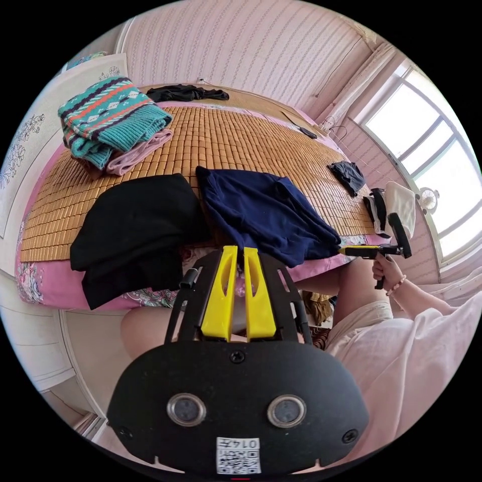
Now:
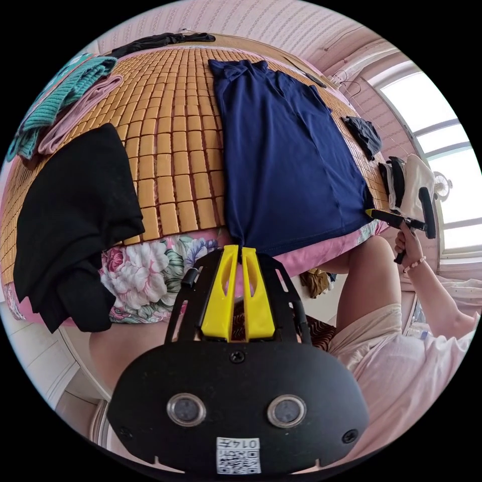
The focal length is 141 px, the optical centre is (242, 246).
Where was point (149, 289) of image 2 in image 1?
hidden
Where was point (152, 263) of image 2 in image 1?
hidden
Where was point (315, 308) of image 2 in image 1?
hidden
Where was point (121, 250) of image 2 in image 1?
[189, 248]
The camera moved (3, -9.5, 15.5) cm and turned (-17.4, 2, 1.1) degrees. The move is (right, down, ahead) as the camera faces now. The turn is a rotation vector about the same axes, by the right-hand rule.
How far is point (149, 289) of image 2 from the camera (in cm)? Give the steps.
Match in image 1: hidden, so can't triangulate
Estimated depth ≈ 17.2 cm
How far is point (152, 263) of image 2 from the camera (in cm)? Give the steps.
Match in image 1: hidden, so can't triangulate
Estimated depth ≈ 17.4 cm
